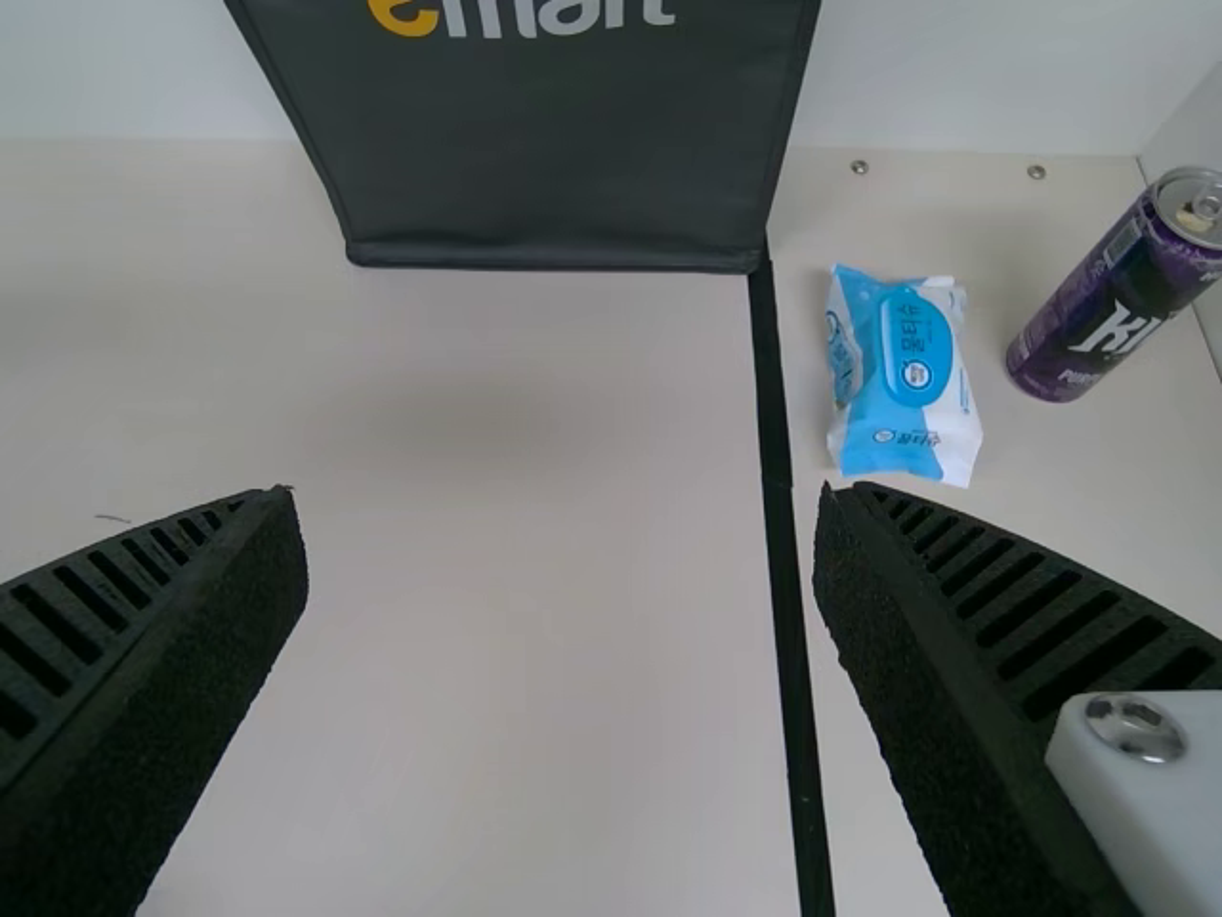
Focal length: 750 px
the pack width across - 7.9 cm.
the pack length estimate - 11.8 cm.
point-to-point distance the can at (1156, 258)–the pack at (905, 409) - 14.2 cm.
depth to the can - 37.9 cm.
